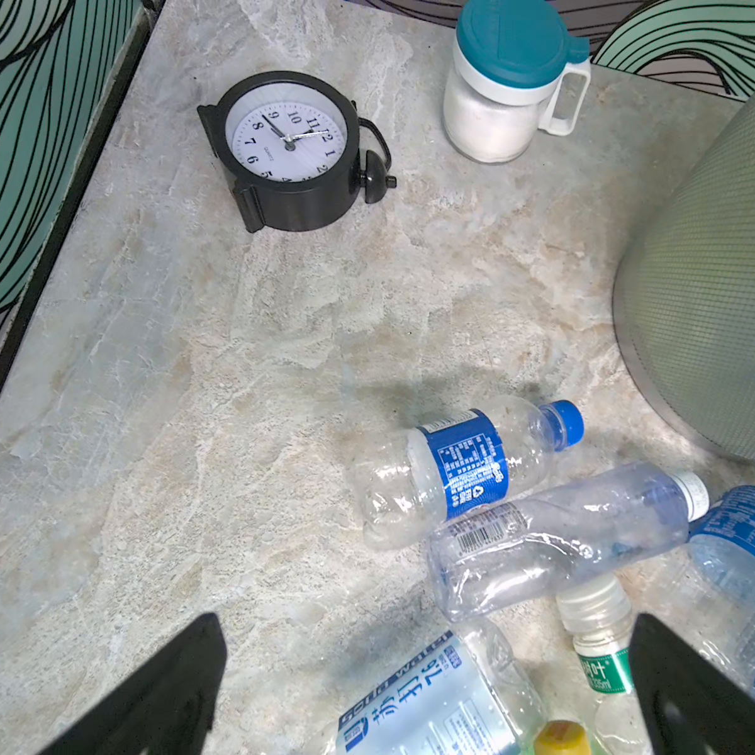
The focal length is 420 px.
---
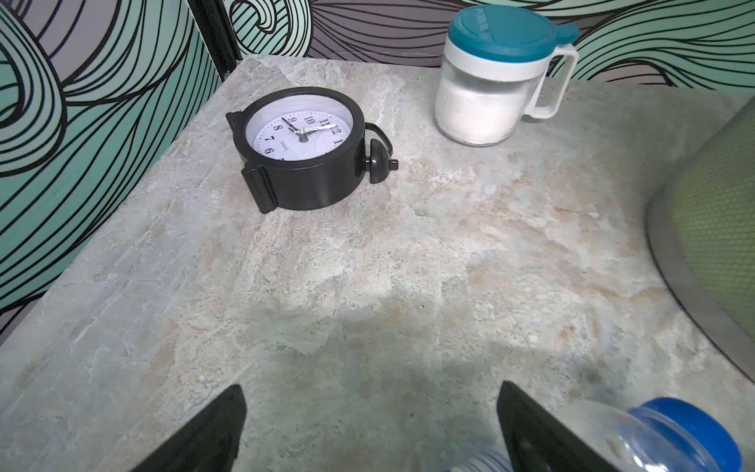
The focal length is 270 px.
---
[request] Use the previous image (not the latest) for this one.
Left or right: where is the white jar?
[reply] Right
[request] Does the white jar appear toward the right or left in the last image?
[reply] Right
